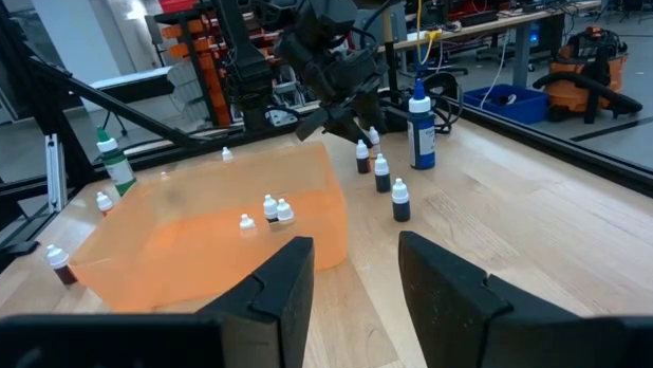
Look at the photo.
1. Say which is nearer to the lens: point (565,179) or point (465,55). Answer in a sentence.
Of point (565,179) and point (465,55), the one in front from the camera's view is point (565,179).
2. Is point (487,226) less than 0.1 m out from the lens?
Nope.
3. I want to know how far point (406,161) is from the camera. Answer in meters. Answer in a sentence.
The camera sees point (406,161) at a depth of 0.51 m.
4. What's the as-the-crow-flies distance from point (138,59) to point (552,75), in meters? Answer in a sentence.
The direct distance between point (138,59) and point (552,75) works out to 4.07 m.
5. What is the distance between the camera and point (138,59), in meters? Answer in a sentence.
The distance between the camera and point (138,59) comes out to 3.88 m.
6. quick check: point (95,21) or point (552,75) closer to cam? Answer in a sentence.
Of point (95,21) and point (552,75), the camera is closer to point (552,75).
